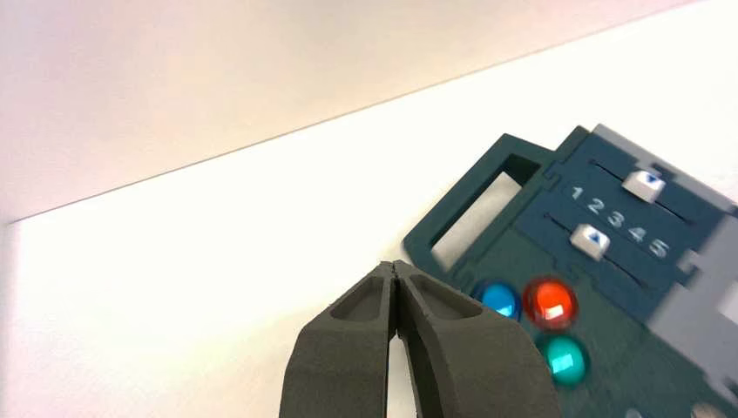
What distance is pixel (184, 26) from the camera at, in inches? 11.6
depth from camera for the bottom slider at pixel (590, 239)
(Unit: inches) 10.4
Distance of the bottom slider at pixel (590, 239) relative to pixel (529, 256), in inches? 1.7
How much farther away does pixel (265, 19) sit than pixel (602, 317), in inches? 2.6
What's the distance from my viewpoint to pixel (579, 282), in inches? 10.1
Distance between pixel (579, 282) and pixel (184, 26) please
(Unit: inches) 13.8
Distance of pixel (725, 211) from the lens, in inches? 10.4
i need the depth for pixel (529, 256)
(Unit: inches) 10.5
